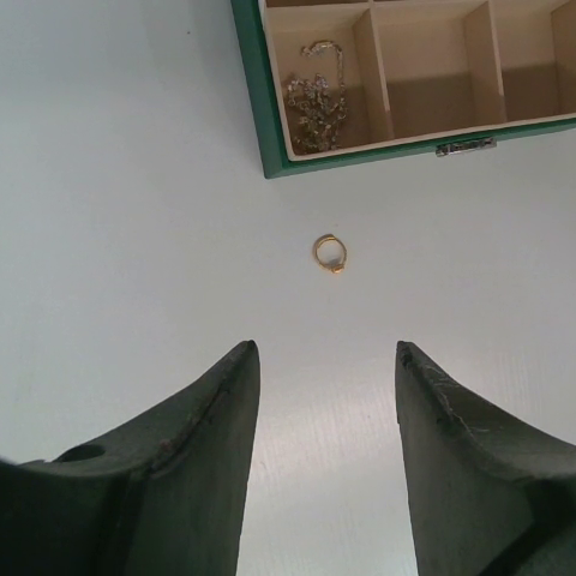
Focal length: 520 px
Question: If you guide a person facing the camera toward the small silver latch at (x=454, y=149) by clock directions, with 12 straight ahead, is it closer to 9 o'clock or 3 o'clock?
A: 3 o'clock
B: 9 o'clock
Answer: B

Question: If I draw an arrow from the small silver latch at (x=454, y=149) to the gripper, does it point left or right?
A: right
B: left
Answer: B

